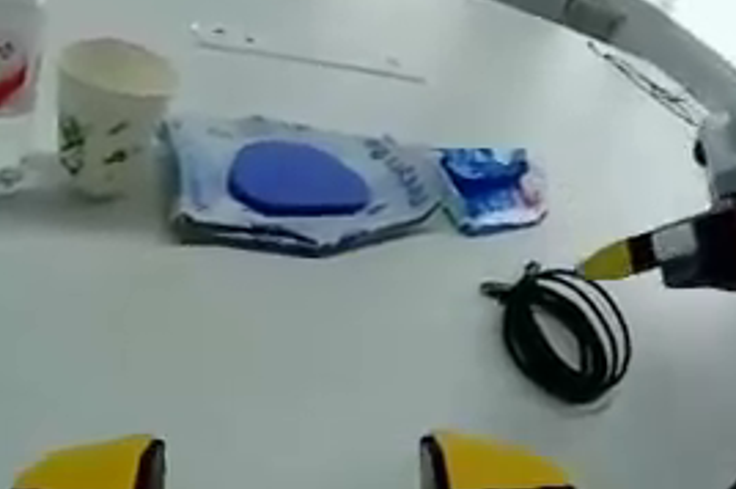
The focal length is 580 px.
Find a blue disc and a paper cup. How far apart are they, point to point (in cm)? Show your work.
Blue disc: at (273, 177), depth: about 40.5 cm
Paper cup: at (116, 83), depth: about 32.3 cm
Offset across the image: about 10.3 cm
Depth offset = 40.5 - 32.3 = 8.2 cm
Straight-line distance = sqrt(offset across the image^2 + depth offset^2) = sqrt(10.3^2 + 8.2^2) = 13.2 cm
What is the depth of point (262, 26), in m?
0.664
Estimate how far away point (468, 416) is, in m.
0.302
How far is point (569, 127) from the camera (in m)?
0.786
